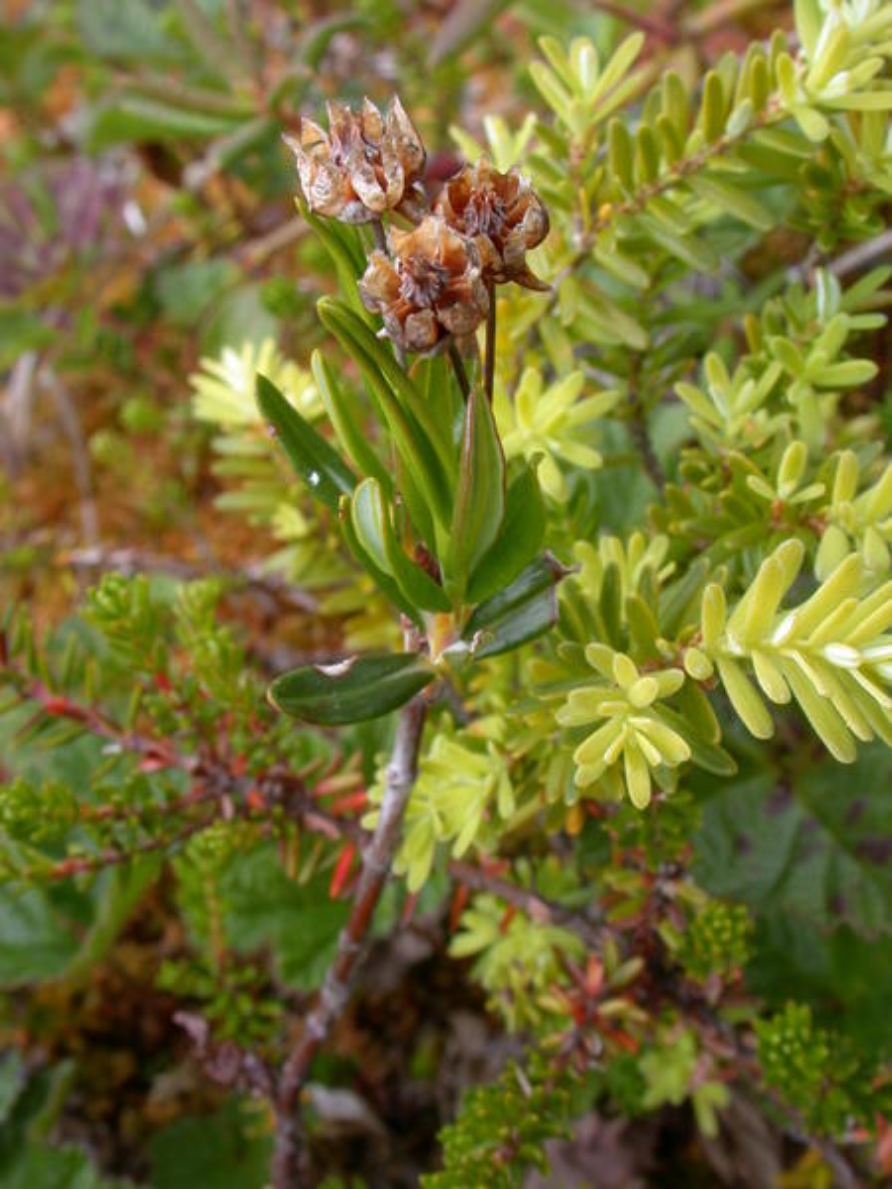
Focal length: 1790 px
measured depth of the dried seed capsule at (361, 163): 7cm
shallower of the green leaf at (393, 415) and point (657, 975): The green leaf at (393, 415)
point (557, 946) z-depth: 11cm
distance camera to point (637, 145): 10cm
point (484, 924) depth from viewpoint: 12cm
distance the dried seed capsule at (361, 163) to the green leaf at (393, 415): 1cm
